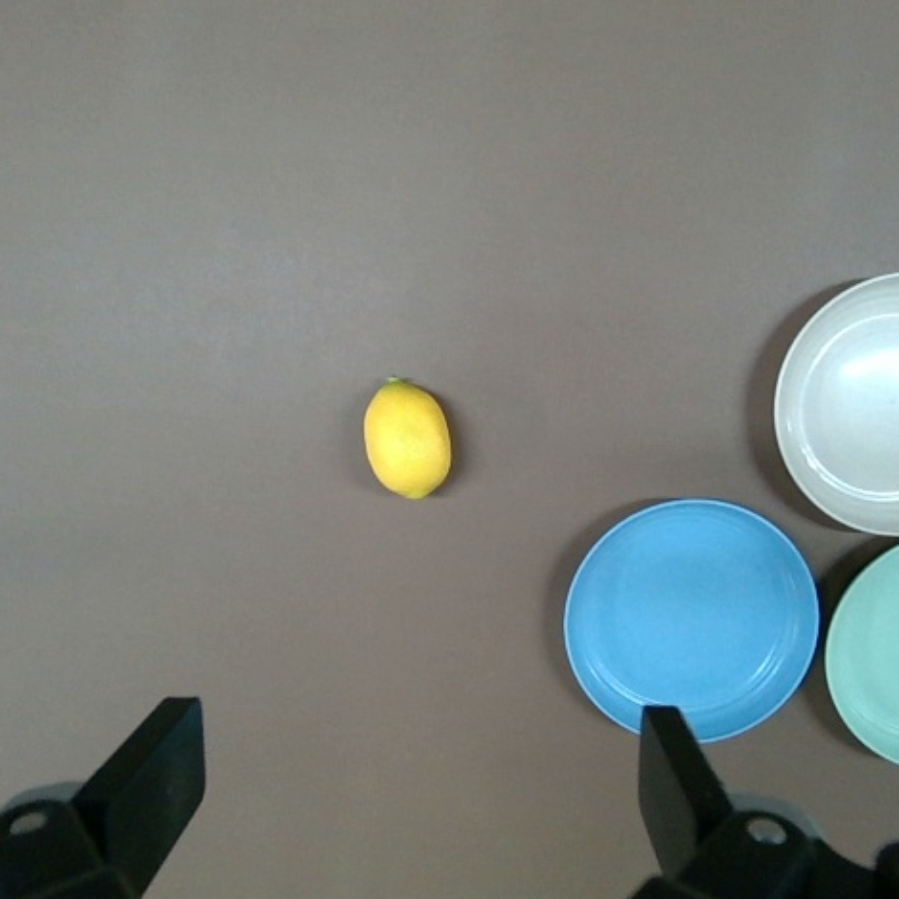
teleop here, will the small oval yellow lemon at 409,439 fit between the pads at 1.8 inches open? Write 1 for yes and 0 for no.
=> 0
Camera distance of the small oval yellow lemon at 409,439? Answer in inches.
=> 21
